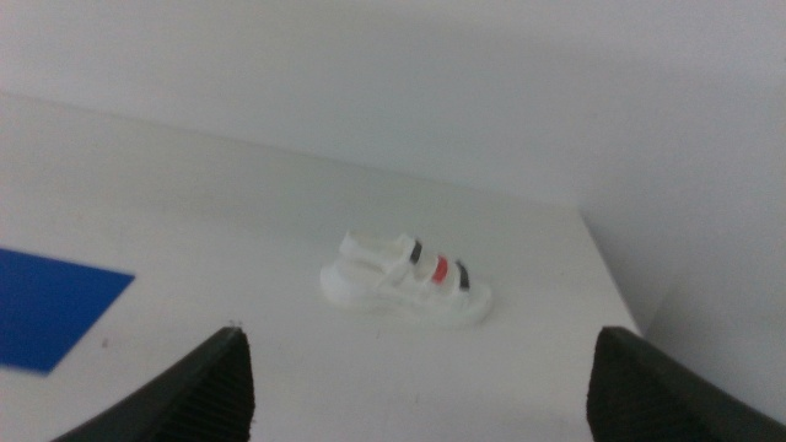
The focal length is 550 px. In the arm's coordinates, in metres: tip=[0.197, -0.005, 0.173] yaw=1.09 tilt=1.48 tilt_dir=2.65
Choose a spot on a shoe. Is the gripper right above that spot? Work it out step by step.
Shoe: pixel (405, 283)
Spot straight below the gripper: below the picture
Offset right in the picture ≈ 0.026 m
Offset up in the picture ≈ 0.258 m
Picture right, in the arm's axes = (cos(yaw), sin(yaw)) = (cos(1.09), sin(1.09)) = (0.462, 0.887)
Picture up, in the arm's axes = (-sin(yaw), cos(yaw)) = (-0.887, 0.462)
Move = offset right × picture right + offset up × picture up = 0.026 × (0.462, 0.887) + 0.258 × (-0.887, 0.462) = (-0.217, 0.142) m
Target = tip + move = (0.197, -0.005) + (-0.217, 0.142) = (-0.020, 0.137) m
Length of the move = √((-0.217)² + 0.142²) = 0.259 m
Lined up (within 0.02 m)? 0.259 ≥ 0.02, so no
